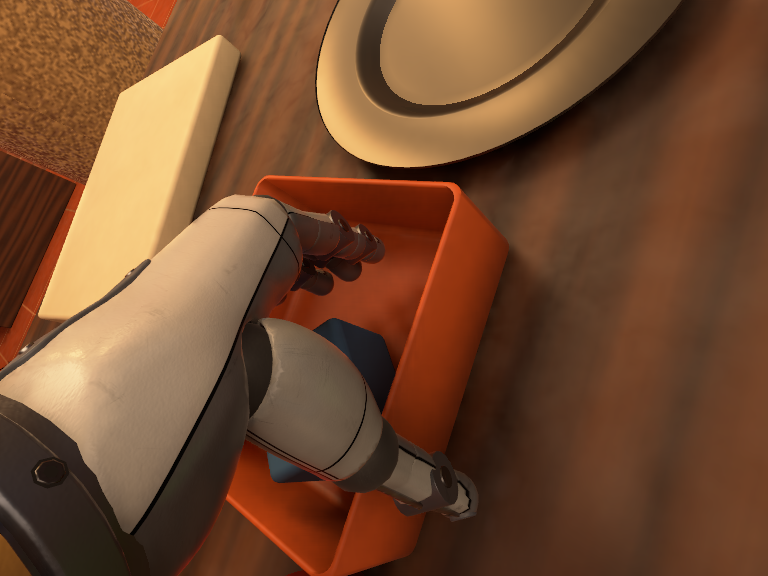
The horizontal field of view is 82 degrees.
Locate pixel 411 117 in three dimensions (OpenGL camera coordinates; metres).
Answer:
(0.017, 0.104, -0.269)

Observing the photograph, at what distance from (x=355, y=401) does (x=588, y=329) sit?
0.12 metres

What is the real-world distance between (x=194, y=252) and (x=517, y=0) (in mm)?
259

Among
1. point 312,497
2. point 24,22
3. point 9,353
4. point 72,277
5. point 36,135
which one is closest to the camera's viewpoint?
point 312,497

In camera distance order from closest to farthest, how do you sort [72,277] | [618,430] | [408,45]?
[618,430]
[408,45]
[72,277]

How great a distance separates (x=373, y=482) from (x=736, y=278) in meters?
0.15

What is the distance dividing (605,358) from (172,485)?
6.64 inches

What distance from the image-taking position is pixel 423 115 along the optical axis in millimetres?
265

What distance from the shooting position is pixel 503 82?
249 mm

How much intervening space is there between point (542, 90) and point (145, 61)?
102.7 centimetres

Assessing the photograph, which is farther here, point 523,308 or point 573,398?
point 523,308

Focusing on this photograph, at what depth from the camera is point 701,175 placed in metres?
0.18

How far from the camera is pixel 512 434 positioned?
194 millimetres

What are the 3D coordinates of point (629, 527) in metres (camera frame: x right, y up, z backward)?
(0.090, -0.087, -0.161)

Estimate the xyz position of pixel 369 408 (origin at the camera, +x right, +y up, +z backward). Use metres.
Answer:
(-0.004, -0.031, -0.113)

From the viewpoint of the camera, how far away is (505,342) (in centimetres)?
20.8

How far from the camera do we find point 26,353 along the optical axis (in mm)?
74

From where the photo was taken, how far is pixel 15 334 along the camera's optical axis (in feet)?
9.69

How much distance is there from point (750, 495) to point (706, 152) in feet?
0.43

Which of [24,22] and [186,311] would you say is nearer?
[186,311]

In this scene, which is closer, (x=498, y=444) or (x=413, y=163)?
(x=498, y=444)

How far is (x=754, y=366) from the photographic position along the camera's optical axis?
15.5cm

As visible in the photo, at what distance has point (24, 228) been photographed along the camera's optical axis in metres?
2.99
